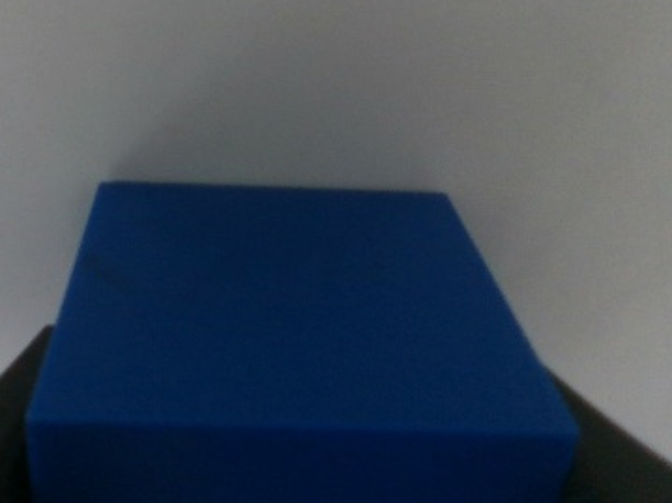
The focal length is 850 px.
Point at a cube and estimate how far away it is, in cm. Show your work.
Position in the image: (292, 363)
Edges: (49, 342), (528, 342)
Size in the image = 528 − 49 = 479 px
True size ≈ 5.8 cm
Depth = focal length × true size ÷ size in the image = 850 × 5.8 ÷ 479 = 10.3 cm
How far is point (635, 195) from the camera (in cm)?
15.2
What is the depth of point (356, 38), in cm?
14.0
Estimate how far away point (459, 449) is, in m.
0.088
